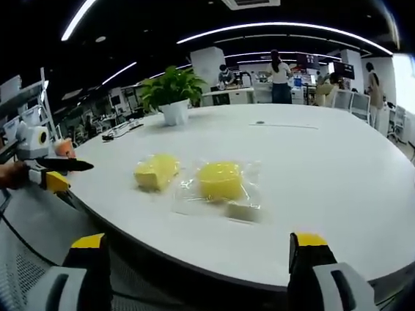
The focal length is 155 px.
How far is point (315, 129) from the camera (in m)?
0.457
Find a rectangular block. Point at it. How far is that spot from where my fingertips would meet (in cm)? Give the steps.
Where the fingertips would meet: pixel (212, 231), depth ≈ 12.8 cm
Rectangular block: pixel (156, 171), depth ≈ 30.7 cm
Forward = object depth - fingertip depth = 30.7 - 12.8 = 17.9 cm
Right of the fingertips ≈ -9.8 cm
Down from the fingertips ≈ -4.8 cm
Distance = √(forward² + right² + down²) = √(17.9² + (-9.8)² + (-4.8)²) = 21.0 cm
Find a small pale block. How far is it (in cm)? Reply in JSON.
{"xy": [244, 210], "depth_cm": 22.8}
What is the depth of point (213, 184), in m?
0.256
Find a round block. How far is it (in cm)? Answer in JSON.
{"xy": [220, 180], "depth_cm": 25.4}
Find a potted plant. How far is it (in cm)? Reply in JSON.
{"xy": [172, 94], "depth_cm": 72.1}
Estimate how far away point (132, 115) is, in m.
4.865
